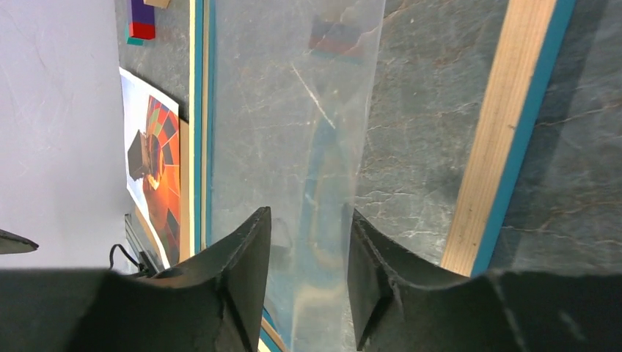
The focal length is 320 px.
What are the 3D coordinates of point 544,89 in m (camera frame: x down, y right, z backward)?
(-0.034, 0.093, -0.124)

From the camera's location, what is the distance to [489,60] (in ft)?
0.453

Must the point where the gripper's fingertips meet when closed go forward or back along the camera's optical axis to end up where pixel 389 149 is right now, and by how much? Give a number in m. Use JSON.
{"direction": "forward", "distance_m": 0.034}

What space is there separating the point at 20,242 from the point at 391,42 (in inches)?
13.83

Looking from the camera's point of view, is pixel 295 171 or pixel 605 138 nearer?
pixel 605 138

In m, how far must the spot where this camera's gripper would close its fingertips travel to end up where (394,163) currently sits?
0.065

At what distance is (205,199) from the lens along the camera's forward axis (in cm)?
41.0

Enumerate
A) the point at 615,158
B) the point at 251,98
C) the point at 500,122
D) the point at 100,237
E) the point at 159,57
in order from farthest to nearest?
the point at 100,237 > the point at 159,57 > the point at 251,98 > the point at 500,122 > the point at 615,158

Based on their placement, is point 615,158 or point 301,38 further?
point 301,38

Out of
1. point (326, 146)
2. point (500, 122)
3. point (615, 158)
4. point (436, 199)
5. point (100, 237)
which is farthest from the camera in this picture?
point (100, 237)

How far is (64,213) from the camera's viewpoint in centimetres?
82.8

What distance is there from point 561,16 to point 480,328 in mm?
134

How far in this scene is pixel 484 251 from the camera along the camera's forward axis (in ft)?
0.469

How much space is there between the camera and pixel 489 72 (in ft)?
0.454

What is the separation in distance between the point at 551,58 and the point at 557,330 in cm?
12.9

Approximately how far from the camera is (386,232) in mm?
192

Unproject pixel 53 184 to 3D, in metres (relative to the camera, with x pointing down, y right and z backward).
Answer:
(0.018, -0.647, -0.796)

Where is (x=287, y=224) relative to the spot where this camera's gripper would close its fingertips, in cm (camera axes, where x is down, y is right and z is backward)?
(2.3, -1.7, -12.3)

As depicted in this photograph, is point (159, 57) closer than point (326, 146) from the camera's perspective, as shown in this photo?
No

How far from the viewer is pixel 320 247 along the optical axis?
242 mm

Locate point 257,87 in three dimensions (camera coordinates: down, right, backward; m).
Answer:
(-0.081, -0.047, -0.286)

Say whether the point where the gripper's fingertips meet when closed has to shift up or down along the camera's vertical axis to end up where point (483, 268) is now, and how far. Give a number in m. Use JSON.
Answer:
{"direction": "down", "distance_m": 0.025}

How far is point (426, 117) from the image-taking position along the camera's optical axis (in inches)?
6.45

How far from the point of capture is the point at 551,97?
0.402 ft

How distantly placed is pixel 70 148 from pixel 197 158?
0.609m

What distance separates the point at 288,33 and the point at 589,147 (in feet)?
0.659

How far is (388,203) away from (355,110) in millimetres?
62
